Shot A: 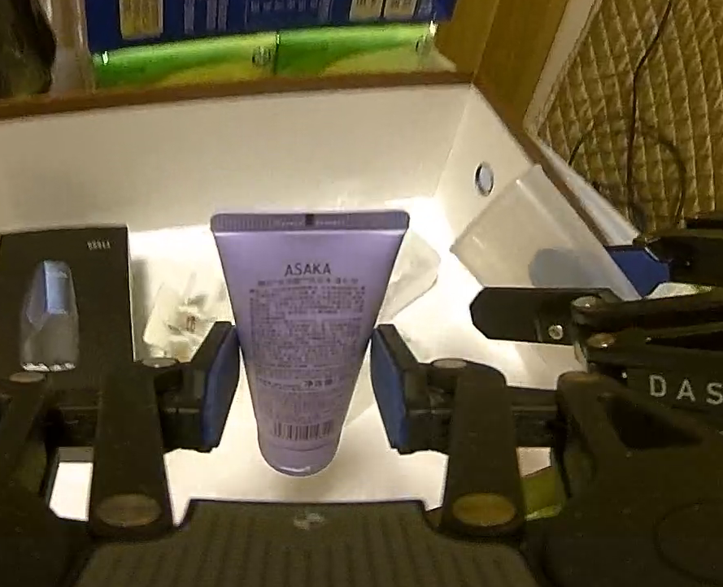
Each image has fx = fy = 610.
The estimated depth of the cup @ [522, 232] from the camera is 7.8 inches.
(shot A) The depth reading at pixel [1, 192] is 12.4 inches.
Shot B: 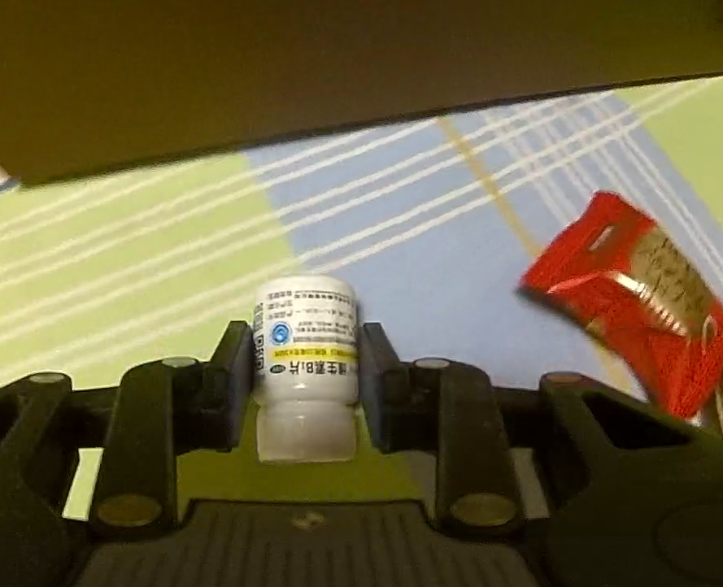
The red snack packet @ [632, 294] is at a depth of 6.4 inches.
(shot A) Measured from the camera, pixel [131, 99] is 11.8 inches away.
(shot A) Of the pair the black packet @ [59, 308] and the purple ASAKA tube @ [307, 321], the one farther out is the black packet.
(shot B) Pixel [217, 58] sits 6.1 inches from the camera.
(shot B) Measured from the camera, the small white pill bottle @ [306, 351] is 5.6 inches away.
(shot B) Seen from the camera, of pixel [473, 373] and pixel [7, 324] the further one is pixel [7, 324].
